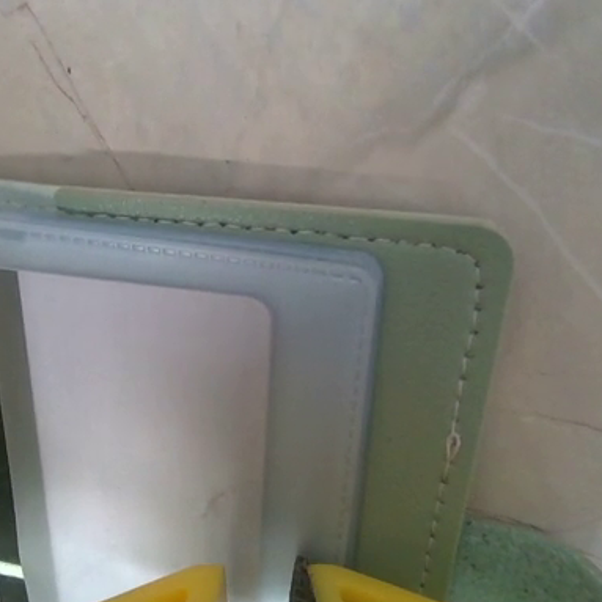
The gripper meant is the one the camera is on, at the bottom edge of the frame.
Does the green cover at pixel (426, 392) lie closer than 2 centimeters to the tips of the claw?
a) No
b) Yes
a
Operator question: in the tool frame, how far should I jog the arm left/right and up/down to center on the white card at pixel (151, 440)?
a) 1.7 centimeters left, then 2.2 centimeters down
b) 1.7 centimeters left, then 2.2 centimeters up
b
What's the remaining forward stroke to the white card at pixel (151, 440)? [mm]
9 millimeters
